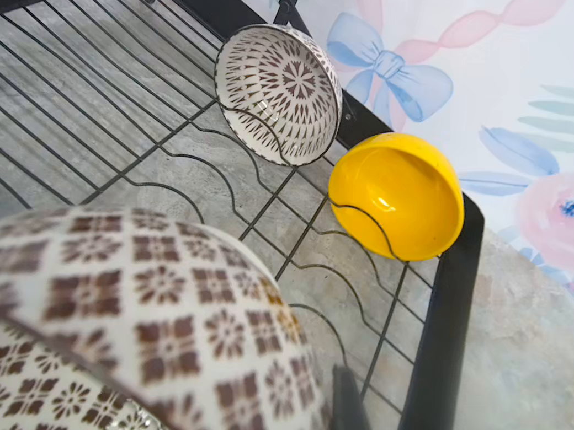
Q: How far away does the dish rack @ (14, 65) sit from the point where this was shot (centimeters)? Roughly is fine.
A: 28 centimeters
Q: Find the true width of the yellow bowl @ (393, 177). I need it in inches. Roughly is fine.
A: 4 inches
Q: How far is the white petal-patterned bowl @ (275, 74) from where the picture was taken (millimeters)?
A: 332 millimeters
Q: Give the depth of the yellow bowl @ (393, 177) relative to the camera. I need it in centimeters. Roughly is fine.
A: 32 centimeters
